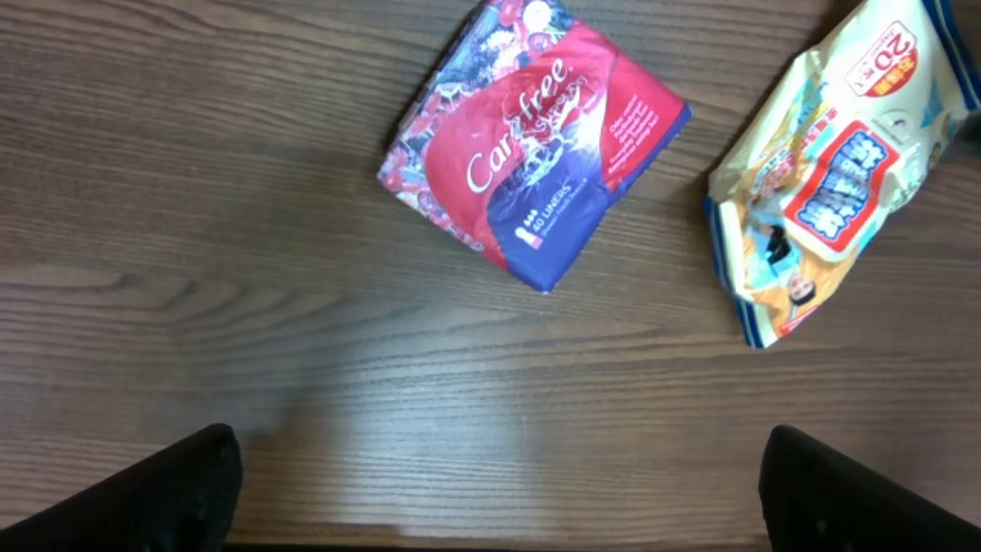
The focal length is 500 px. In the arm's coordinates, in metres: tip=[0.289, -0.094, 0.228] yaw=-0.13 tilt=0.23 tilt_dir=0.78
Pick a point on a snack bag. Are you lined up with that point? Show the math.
Snack bag: pixel (833, 158)
Spot straight below the gripper: (439, 230)
Error right in the image ≈ 0.243 m
Error up in the image ≈ 0.049 m
Image right, in the arm's axes = (cos(yaw), sin(yaw)) = (cos(-0.13), sin(-0.13)) = (0.992, -0.130)
Image up, in the arm's axes = (-sin(yaw), cos(yaw)) = (0.130, 0.992)
Move = error right × image right + error up × image up = 0.243 × (0.992, -0.130) + 0.049 × (0.130, 0.992) = (0.247, 0.017) m
Target = tip + move = (0.289, -0.094) + (0.247, 0.017) = (0.536, -0.077) m
Distance to move = √(0.247² + 0.017²) = 0.248 m
Lined up (within 0.02 m)? 0.248 ≥ 0.02, so no
